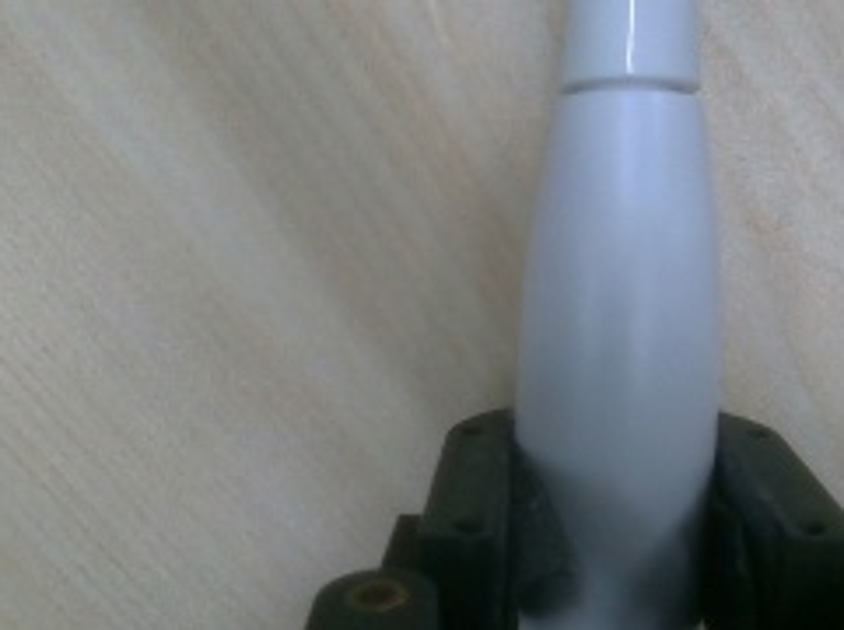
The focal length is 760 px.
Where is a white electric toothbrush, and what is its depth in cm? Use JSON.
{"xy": [618, 351], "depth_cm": 8.0}
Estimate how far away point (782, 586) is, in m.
0.072
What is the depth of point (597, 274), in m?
0.079
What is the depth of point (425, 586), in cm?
7.0
